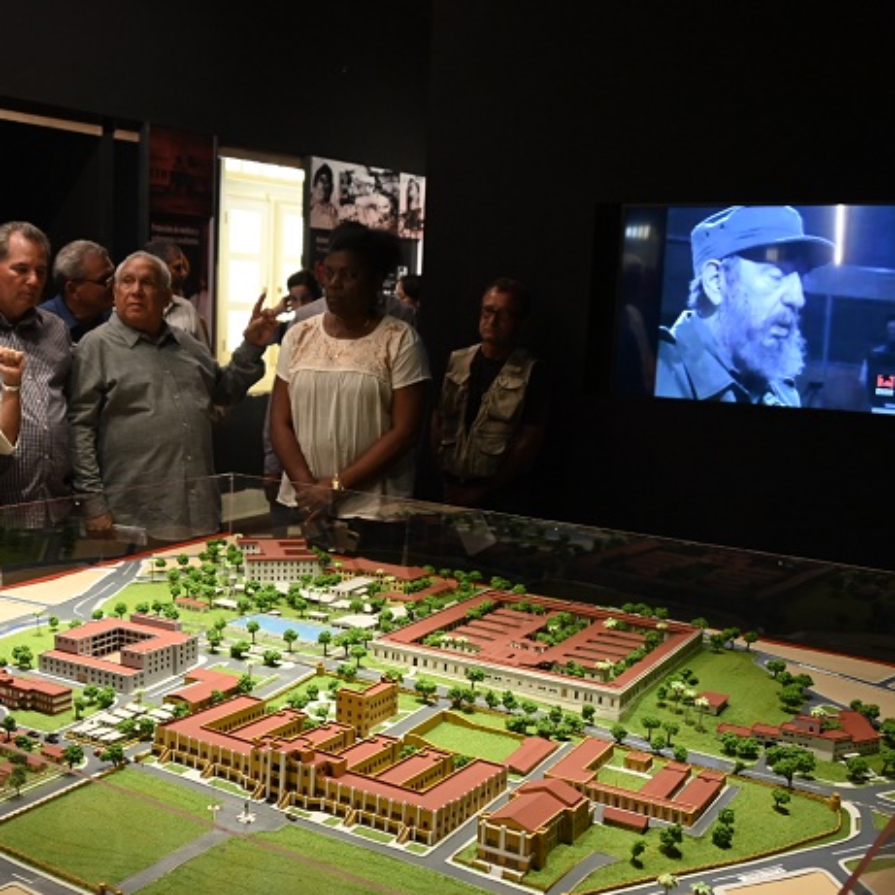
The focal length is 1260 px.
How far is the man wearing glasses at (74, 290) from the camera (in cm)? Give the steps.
Edges: (78, 239), (78, 342)
Actual span ≈ 39.5 cm
Apparent span = 342 - 239 = 103 px
Depth = focal length * actual span / apparent span = 1260 * 39.5 / 103 = 483.2 cm
